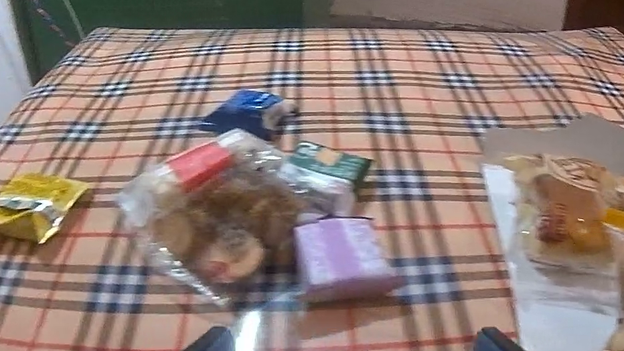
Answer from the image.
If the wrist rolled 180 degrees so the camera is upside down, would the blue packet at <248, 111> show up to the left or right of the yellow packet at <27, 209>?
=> Left
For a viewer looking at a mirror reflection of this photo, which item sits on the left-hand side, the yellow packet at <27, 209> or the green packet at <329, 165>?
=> The green packet
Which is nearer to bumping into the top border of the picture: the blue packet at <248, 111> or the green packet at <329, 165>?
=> The blue packet
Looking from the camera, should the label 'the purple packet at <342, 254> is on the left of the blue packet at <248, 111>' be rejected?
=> Yes
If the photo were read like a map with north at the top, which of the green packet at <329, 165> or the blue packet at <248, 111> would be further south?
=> The green packet
